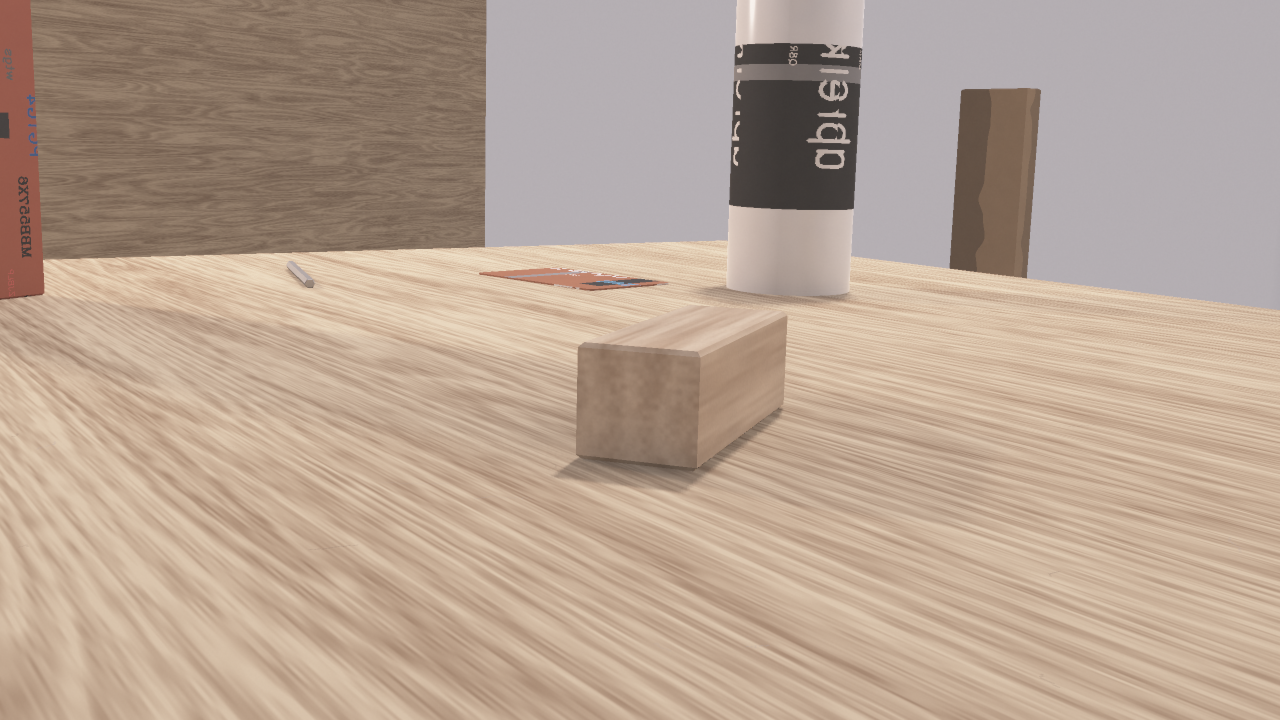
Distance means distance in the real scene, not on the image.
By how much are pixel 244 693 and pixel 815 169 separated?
0.476 metres

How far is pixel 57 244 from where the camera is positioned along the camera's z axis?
149.02 inches

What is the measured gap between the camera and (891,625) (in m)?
0.196

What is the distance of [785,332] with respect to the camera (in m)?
0.350

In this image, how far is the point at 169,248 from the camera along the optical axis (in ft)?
13.682

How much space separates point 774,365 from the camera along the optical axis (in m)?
0.341

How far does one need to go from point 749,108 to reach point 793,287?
3.38 inches

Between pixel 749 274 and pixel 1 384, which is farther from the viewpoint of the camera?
pixel 749 274

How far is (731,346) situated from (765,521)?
6.2cm

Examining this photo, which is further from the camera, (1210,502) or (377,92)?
(377,92)

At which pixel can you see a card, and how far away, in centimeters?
[574, 279], 65.1 centimeters

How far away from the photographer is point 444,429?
1.044 feet

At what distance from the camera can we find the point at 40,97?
3686 millimetres

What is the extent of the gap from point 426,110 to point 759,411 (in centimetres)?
519.4

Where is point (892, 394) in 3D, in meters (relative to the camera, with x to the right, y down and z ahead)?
(0.073, 0.010, 0.378)

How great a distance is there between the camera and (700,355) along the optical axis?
0.917ft

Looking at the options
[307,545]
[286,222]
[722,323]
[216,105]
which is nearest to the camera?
[307,545]

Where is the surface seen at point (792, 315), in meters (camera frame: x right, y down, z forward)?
(0.063, -0.018, 0.545)
